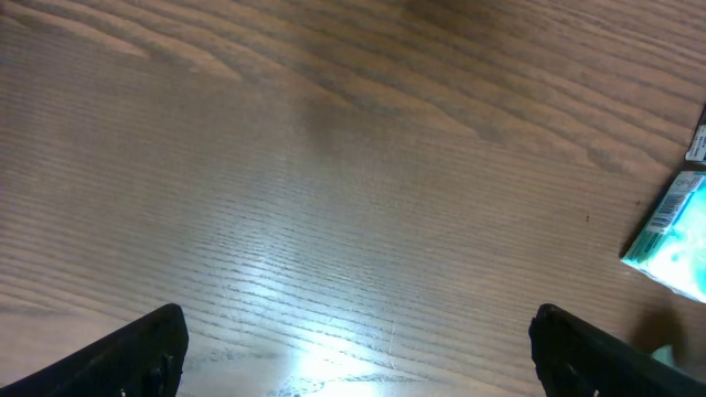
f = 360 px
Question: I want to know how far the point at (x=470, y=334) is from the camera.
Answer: 26.3 cm

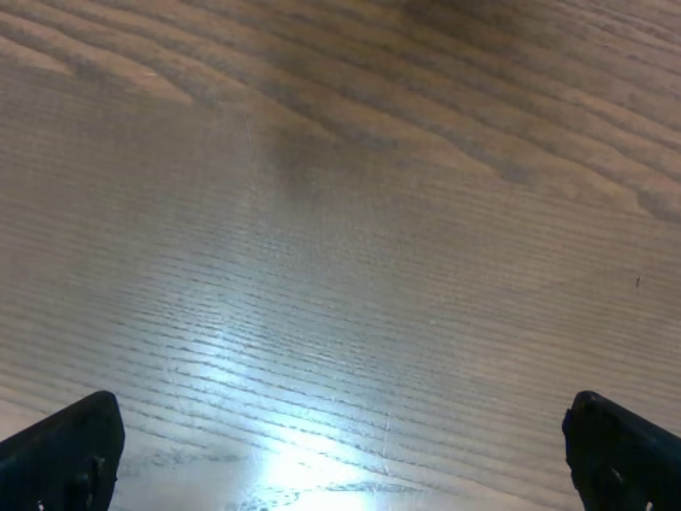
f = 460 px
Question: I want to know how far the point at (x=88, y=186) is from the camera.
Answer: 23.8 cm

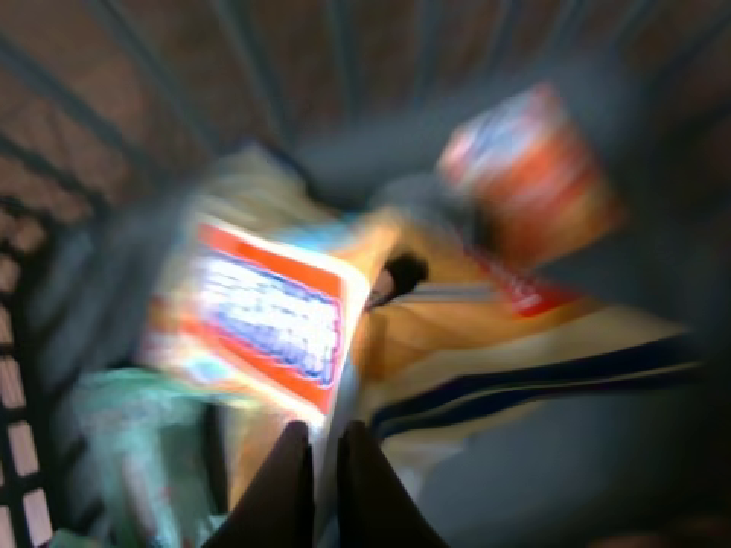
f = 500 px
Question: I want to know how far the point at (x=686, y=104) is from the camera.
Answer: 23.0 cm

